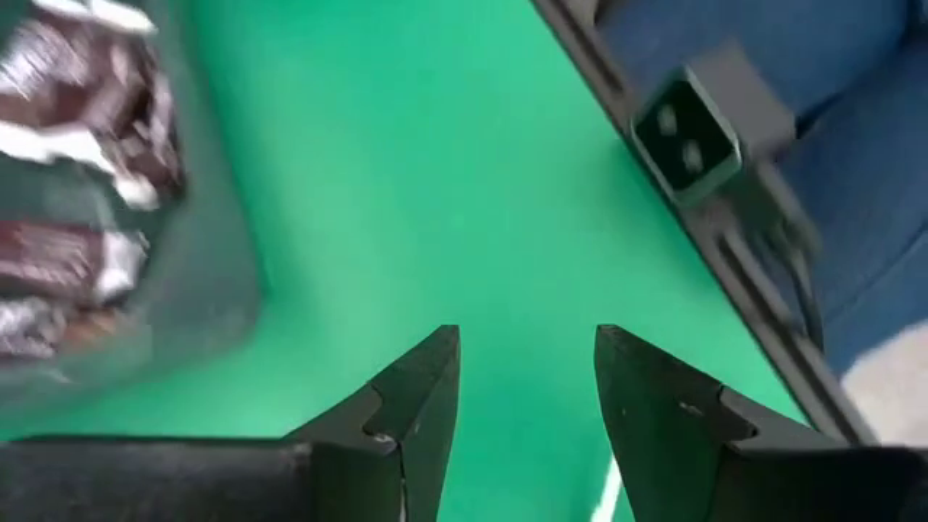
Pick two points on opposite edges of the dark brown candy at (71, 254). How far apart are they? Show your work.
Actual size ≈ 2.8 cm
Edges: (68, 301), (74, 227)
Size in the image = √((74 - 68)² + (301 - 227)²) = 74 px
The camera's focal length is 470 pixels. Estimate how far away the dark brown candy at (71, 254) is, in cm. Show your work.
Depth = focal length × actual size / size in the image = 470 × 2.8 / 74 = 17.8 cm
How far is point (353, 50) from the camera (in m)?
0.223
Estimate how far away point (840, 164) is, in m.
0.374
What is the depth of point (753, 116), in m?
0.162
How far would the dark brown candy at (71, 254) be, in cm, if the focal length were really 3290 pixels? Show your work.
Depth = focal length × actual size / size in the image = 3290 × 2.8 / 74 = 124.5 cm
